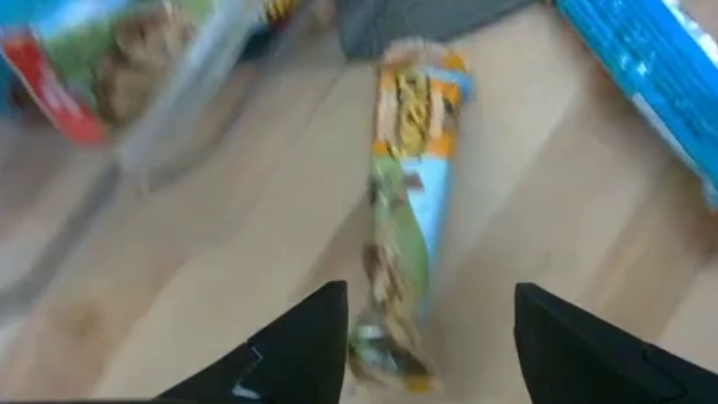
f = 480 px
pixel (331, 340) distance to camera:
8.8 cm
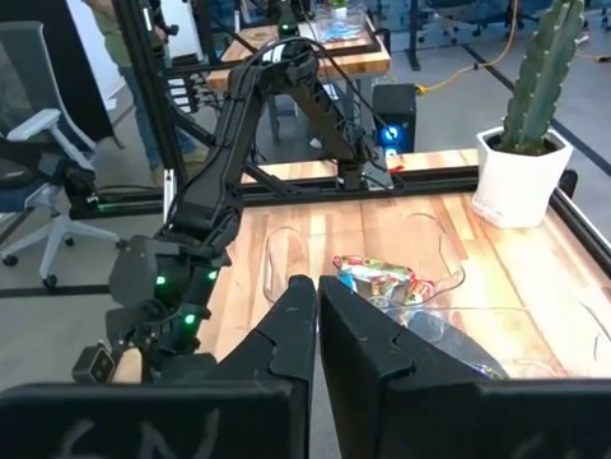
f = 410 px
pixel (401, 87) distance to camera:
238.3 cm
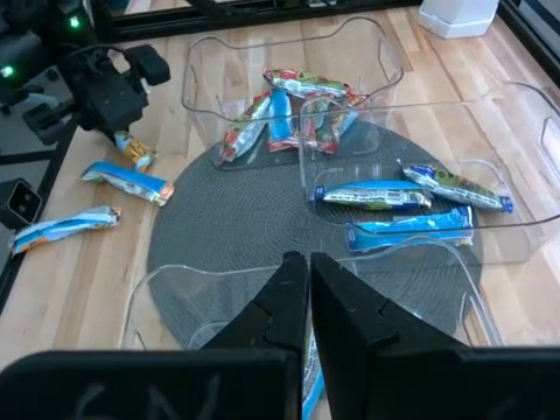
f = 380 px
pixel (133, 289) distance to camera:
41.6 cm
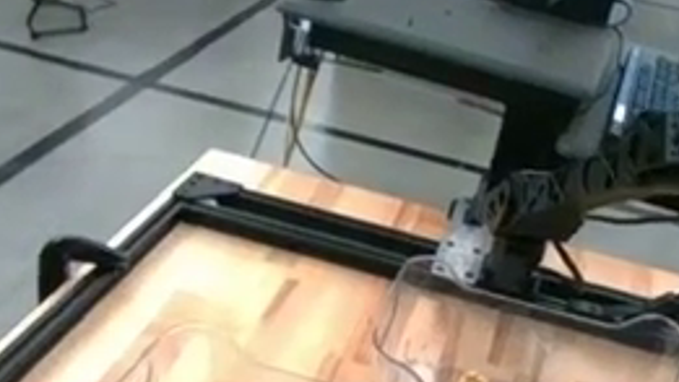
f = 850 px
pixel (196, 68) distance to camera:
353.8 cm
